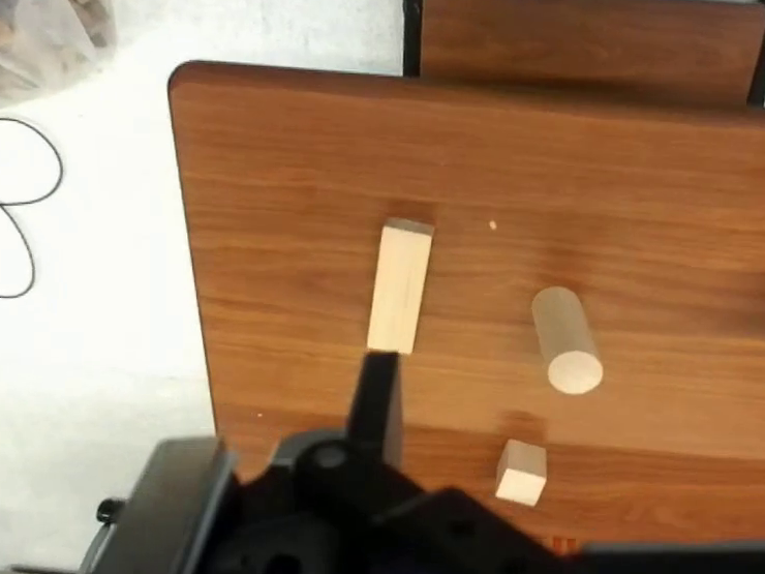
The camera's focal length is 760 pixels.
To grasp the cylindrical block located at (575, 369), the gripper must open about 30 millimetres.
